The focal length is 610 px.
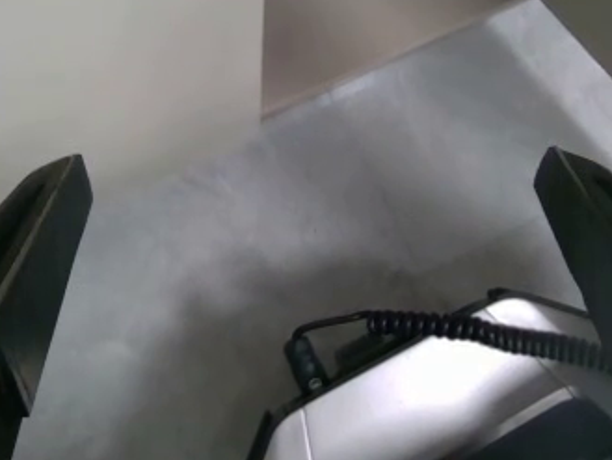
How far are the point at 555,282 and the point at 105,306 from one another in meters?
0.557

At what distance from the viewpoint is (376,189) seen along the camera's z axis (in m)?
0.782

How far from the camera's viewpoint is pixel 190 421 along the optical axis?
2.326ft

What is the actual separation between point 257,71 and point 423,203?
34.7 cm

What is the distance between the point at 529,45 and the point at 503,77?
0.061 metres

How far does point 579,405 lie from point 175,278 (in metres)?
0.447

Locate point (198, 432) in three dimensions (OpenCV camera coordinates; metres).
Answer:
(-0.126, 0.235, 0.708)

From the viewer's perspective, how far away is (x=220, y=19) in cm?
39.9

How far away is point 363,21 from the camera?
680 mm

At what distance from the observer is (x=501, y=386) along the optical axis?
0.534m

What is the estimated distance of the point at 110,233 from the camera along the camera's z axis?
2.395 feet

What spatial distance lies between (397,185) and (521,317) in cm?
30.1

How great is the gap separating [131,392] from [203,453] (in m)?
0.110

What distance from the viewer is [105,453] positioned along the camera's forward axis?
693mm

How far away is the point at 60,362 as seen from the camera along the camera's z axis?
701 mm

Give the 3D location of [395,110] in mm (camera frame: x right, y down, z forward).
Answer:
(117, -158, 802)

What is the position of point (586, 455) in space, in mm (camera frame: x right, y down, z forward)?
(235, 188, 529)

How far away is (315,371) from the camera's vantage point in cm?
54.7
